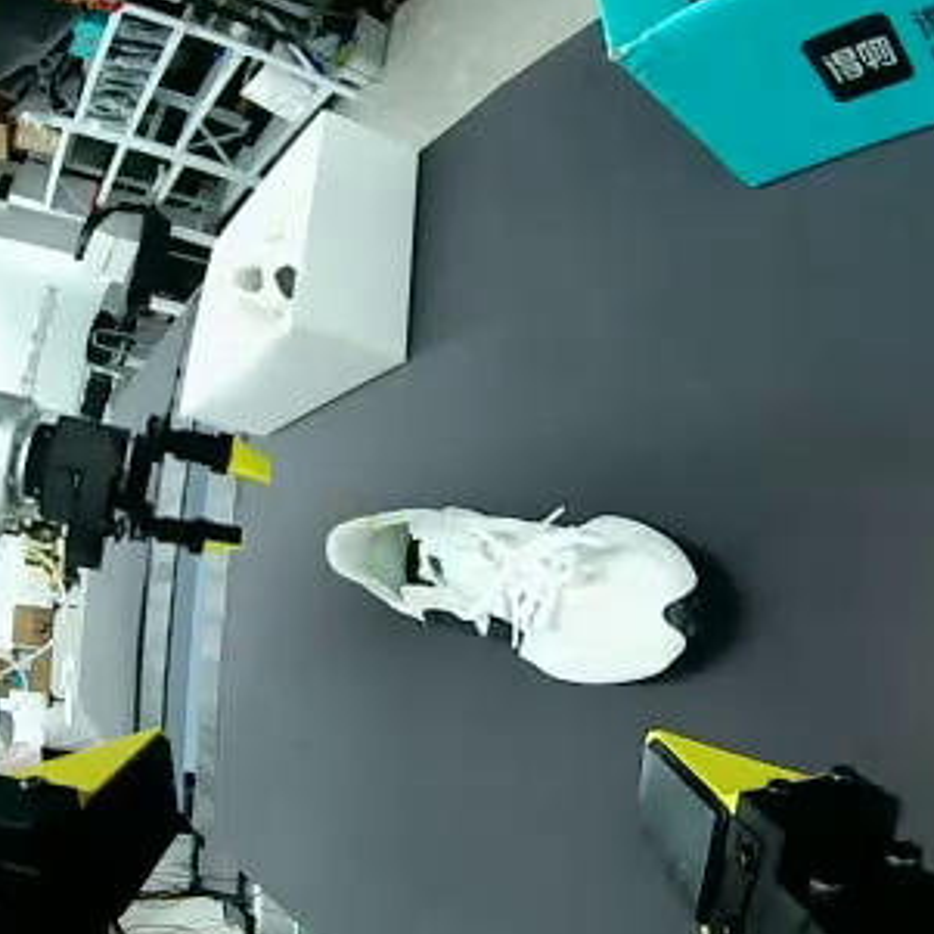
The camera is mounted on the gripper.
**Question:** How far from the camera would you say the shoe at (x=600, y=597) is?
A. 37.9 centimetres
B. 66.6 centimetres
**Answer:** A

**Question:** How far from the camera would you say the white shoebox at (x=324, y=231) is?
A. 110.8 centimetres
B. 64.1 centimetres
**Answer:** B

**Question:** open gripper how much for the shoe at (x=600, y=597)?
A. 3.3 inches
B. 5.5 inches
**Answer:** A

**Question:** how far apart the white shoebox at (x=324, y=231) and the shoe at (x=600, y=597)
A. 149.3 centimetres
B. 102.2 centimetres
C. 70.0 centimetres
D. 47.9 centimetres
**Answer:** D

